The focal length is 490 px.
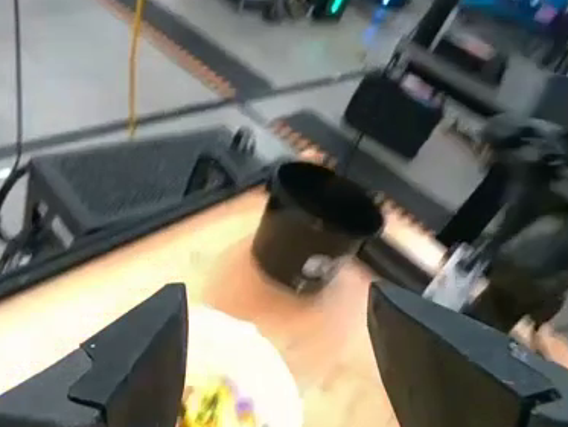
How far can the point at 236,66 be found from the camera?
11.153ft

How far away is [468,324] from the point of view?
0.085 meters

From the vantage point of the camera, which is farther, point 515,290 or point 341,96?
point 341,96

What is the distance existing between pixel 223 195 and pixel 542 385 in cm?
64.0

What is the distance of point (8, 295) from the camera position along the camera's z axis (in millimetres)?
440

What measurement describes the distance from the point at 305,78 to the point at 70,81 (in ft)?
6.048

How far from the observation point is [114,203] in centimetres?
100.9

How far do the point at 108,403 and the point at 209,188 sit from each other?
2.096 feet

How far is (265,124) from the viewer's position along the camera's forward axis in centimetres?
289.8

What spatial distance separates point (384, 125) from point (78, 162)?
242.0 centimetres

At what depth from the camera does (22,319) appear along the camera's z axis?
0.430m

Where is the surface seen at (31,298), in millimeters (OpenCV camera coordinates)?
(-245, 82, 450)

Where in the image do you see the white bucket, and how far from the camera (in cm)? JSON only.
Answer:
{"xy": [226, 403], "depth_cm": 37.3}

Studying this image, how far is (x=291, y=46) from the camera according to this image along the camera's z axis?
4172mm

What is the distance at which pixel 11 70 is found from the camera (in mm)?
2259

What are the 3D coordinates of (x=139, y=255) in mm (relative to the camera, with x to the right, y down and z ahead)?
(-167, 48, 554)

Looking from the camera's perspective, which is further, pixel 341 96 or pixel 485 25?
pixel 341 96
